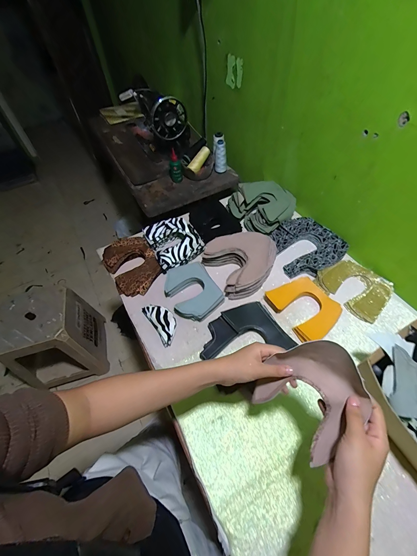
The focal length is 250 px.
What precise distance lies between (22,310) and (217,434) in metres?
0.974

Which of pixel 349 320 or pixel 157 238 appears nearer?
pixel 349 320

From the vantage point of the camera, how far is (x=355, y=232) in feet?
2.165

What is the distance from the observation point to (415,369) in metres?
0.443

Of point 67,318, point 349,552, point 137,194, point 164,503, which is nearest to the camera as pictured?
point 349,552

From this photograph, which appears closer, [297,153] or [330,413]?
[330,413]

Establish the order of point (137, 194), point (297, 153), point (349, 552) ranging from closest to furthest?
point (349, 552) < point (297, 153) < point (137, 194)

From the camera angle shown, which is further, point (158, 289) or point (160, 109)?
point (160, 109)

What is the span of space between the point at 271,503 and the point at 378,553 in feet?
0.532

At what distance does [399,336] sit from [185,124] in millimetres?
907

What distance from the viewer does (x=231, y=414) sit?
50.3 cm

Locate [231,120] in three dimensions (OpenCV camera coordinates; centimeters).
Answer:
(8.5, -57.7, 93.2)

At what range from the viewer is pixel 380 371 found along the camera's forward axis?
1.466 feet

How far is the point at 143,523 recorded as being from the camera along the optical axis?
308mm

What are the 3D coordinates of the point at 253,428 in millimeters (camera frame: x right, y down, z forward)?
(87, 288, 487)

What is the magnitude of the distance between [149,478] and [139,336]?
0.272 m

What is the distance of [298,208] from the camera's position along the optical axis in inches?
31.59

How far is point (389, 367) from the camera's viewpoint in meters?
0.443

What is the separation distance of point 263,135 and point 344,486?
2.817ft

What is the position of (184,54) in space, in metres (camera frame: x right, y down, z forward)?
(-0.096, -0.892, 1.016)

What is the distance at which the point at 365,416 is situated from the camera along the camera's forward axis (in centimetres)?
31.5

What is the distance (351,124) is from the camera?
1.819ft

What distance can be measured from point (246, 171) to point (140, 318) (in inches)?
26.70
